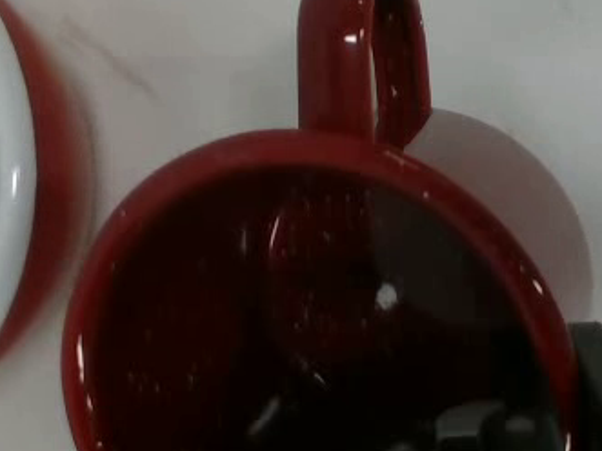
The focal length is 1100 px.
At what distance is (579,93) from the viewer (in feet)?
0.91

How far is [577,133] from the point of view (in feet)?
0.91

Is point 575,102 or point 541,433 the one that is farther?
point 575,102

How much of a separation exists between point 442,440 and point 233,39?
0.580ft

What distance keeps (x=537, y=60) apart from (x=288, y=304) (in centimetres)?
9.4

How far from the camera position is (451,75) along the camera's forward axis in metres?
0.29

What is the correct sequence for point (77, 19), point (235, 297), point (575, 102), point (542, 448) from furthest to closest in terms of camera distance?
point (77, 19), point (575, 102), point (235, 297), point (542, 448)

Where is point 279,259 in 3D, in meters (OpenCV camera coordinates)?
(-0.005, 0.007, 0.240)

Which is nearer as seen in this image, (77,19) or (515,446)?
(515,446)

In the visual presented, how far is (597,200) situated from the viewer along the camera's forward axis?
274 mm

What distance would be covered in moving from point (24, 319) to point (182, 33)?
93 millimetres

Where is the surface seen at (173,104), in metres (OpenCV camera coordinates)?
(-0.035, -0.034, 0.310)

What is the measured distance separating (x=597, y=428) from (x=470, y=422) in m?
0.02

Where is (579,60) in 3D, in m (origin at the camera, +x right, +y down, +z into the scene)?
(0.070, -0.042, 0.276)

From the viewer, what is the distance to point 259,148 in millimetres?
177

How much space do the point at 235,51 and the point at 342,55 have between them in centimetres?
11.7

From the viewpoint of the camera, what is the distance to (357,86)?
190 millimetres

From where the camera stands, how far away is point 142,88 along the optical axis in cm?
31.2

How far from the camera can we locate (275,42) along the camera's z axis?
298 millimetres

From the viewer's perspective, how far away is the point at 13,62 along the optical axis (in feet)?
0.84

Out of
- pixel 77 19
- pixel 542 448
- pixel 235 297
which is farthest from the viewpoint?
pixel 77 19

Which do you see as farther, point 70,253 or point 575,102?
point 70,253
